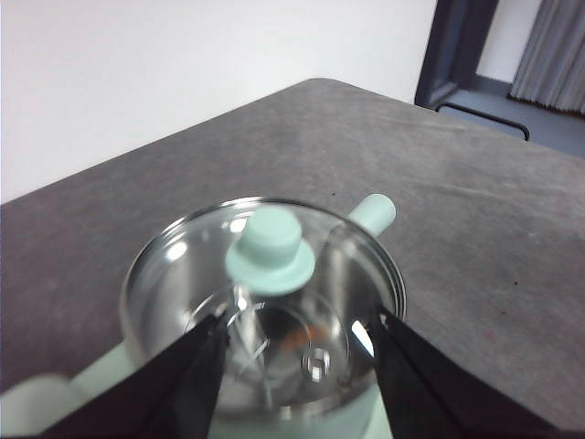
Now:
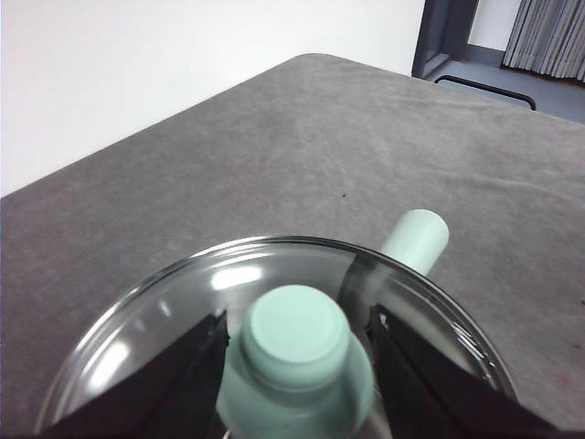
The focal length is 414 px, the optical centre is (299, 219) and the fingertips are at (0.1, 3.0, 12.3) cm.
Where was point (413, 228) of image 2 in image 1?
[369, 205]
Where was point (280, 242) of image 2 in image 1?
[273, 202]
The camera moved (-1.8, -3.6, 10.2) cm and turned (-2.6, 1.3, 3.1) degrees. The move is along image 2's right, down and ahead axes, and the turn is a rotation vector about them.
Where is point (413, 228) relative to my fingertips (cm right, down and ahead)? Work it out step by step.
In image 1: (369, 205)
Lens distortion: small
Corrected for the turn = (369, 205) rotated by (2.6, -1.3, -3.1) degrees = (358, 183)
Disparity in x = 358 - 413 = -55 px
Pixels from centre = 358 - 299 = 59 px
Depth = (focal length * move right - pixels from centre * move ahead) / disparity = (414 * (-1.8) - 59 * 10.2) / (-55) = (-745.2 - 601.8) / (-55) = -1347 / (-55) = 24.5 cm
Right of the camera = (x - centre x) * depth / focal length = (413 - 299) * 24.5 / 414 = 6.7 cm
Down from the camera = (y - centre y) * depth / focal length = (228 - 219) * 24.5 / 414 = 0.5 cm
Offset = (right, down, depth) - fingertips = (6.7, 0.5, 24.5) - (0.1, 3.0, 12.3) = (6.6, -2.5, 12.2) cm
Is that point where the fingertips would close? no
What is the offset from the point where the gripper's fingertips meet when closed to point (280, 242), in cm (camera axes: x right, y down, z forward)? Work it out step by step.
In image 1: (273, 202)
Lens distortion: small
Corrected for the turn = (273, 202) rotated by (2.6, -1.3, -3.1) degrees = (262, 185)
Disparity in y = 185 - 242 = -57 px
Pixels from centre = 185 - 219 = -34 px
Depth = (focal length * move down - pixels from centre * move ahead) / disparity = (414 * (-3.6) - (-34) * 10.2) / (-57) = (-1490.4 - (-346.8)) / (-57) = -1143.6 / (-57) = 20.1 cm
Right of the camera = (x - centre x) * depth / focal length = (280 - 299) * 20.1 / 414 = -0.9 cm
Down from the camera = (y - centre y) * depth / focal length = (242 - 219) * 20.1 / 414 = 1.1 cm
Offset = (right, down, depth) - fingertips = (-0.9, 1.1, 20.1) - (0.1, 3.0, 12.3) = (-1.0, -1.9, 7.8) cm
Is that point where the fingertips would close? no
